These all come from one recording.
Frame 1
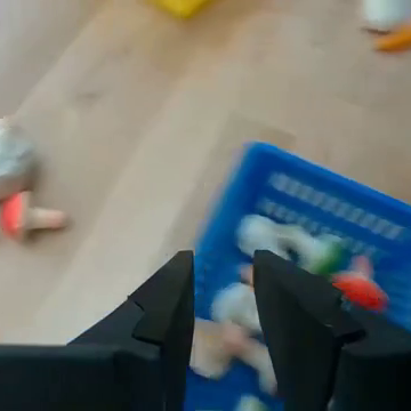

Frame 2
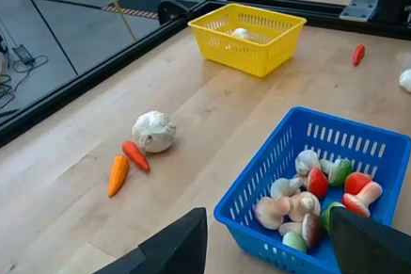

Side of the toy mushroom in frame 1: left.
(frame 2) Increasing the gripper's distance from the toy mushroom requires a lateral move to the left.
